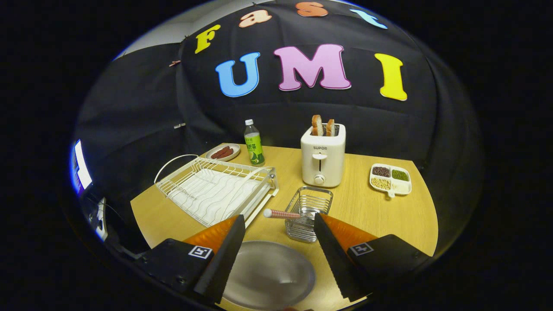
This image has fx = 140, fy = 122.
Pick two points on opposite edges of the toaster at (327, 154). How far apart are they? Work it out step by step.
Actual size: about 11.4 cm
Edges: (302, 153), (344, 155)
Size in pixels = sqrt((344 - 302)^2 + (155 - 153)^2) = 42 px
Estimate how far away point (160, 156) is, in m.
0.823
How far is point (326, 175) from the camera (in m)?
0.380
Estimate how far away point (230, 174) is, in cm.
52.5
